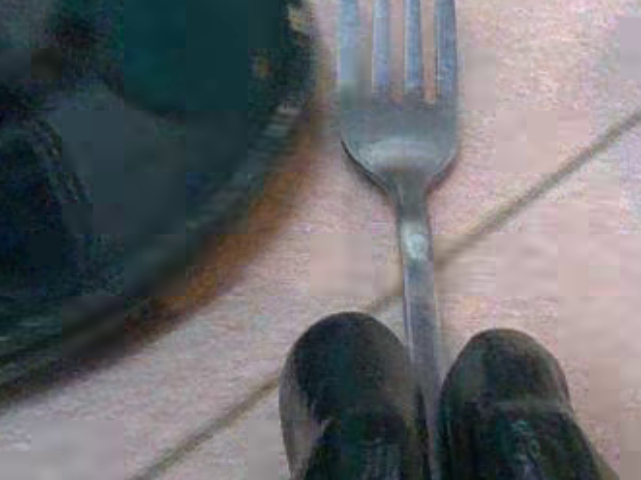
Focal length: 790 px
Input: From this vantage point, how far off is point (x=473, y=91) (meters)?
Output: 0.157 meters
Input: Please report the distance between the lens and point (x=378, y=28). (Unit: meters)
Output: 0.170 meters
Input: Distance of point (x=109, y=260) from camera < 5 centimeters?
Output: no
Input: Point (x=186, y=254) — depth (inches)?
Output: 4.8 inches
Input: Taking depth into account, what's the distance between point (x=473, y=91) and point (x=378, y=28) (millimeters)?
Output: 27 millimeters
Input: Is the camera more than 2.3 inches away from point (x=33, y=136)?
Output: yes
